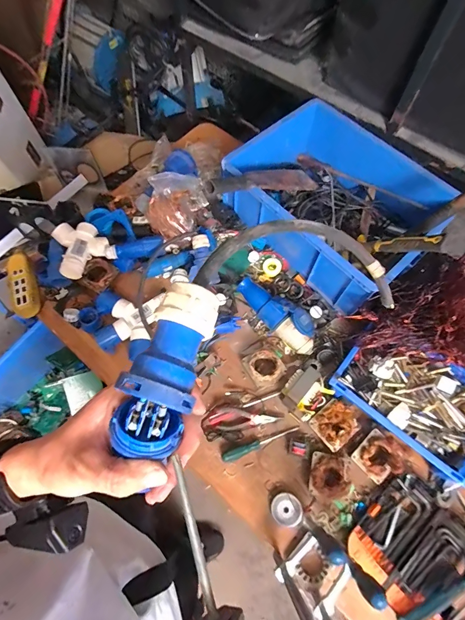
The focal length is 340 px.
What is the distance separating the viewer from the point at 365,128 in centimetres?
90.2

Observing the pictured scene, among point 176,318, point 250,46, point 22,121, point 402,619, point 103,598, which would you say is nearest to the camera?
point 176,318

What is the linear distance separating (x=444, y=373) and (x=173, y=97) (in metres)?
1.591

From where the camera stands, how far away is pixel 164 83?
1524 mm

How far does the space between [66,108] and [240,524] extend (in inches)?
77.18

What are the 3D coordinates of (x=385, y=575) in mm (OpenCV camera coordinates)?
(293, 506, 646)

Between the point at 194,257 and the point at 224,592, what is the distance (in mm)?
1196

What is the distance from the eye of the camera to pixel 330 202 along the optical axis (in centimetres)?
90.2

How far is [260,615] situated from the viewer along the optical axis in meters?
1.204

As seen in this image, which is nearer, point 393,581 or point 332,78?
point 393,581

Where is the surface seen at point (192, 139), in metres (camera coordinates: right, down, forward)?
(-0.130, -0.558, 1.105)

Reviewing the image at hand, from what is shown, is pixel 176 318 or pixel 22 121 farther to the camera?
pixel 22 121

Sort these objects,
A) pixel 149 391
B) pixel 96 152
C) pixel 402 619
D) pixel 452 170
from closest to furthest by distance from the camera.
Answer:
pixel 149 391
pixel 402 619
pixel 452 170
pixel 96 152

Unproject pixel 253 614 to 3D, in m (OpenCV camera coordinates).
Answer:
(0.076, 1.083, 1.201)

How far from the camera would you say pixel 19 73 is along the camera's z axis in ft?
4.554

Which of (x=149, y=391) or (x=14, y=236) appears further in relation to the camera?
(x=14, y=236)

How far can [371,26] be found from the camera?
79.7 cm

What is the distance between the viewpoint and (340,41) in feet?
2.843

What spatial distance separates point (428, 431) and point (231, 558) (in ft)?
3.207

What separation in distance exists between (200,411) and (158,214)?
695 mm

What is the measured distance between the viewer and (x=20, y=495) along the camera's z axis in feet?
0.837

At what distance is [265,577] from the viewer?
1.210 meters

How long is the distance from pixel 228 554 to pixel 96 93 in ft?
7.473
